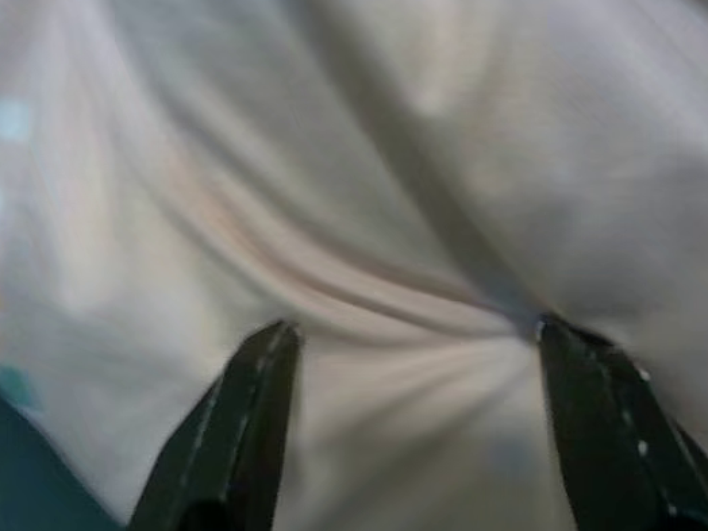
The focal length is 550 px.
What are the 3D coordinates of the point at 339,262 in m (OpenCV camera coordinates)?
(-0.003, 0.000, 0.112)

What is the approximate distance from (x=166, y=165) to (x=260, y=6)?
0.133 ft

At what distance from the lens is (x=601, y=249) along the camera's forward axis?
0.083 meters

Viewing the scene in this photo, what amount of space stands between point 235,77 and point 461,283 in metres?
0.058

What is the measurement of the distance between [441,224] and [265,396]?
4.4 centimetres

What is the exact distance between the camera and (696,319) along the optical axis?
0.082m

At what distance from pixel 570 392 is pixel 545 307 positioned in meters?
0.019

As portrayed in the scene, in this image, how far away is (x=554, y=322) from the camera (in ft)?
0.318

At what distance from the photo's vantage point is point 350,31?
8.6 centimetres

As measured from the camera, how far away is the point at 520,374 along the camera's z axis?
10.7 cm

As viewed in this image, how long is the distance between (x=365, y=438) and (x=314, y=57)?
0.072 meters

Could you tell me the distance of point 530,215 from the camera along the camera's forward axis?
87mm

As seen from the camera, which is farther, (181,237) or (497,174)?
(181,237)

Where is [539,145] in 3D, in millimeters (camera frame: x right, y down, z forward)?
(28, -18, 81)

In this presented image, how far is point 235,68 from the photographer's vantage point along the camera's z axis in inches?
4.16

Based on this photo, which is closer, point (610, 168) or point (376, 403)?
point (610, 168)

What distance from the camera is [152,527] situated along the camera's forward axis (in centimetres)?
6.6

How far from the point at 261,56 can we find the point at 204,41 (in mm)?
13

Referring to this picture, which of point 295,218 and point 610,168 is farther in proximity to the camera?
point 295,218

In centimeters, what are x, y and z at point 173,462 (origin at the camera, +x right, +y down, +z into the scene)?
(-2.4, 2.6, 7.4)

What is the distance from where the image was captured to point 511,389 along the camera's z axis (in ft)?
0.350
